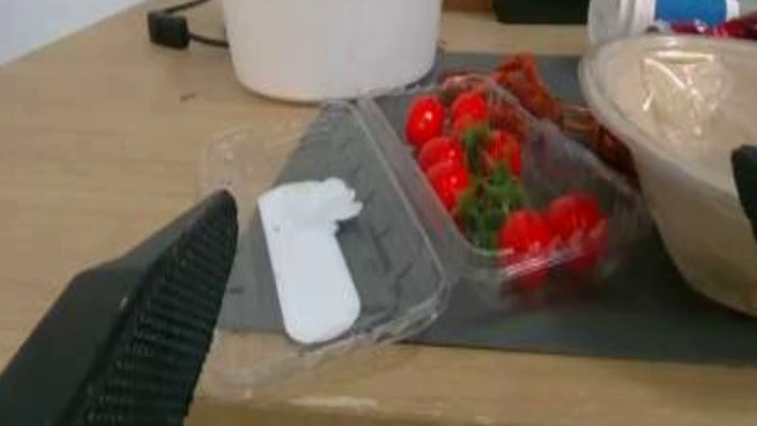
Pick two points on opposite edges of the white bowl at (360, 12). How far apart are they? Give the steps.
Actual size ≈ 18.3 cm
Edge pixels: (225, 16), (440, 10)
Apparent size = √((440 − 225)² + (16 − 10)²) = 215 px
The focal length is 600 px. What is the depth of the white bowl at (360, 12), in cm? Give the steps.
Depth = focal length × actual size ÷ apparent size = 600 × 18.3 ÷ 215 = 51.1 cm
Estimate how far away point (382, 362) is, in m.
0.253
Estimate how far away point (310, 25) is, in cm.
47.4
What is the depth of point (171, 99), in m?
0.522
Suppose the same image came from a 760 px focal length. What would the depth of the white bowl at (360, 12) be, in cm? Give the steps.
Depth = focal length × actual size ÷ apparent size = 760 × 18.3 ÷ 215 = 64.7 cm
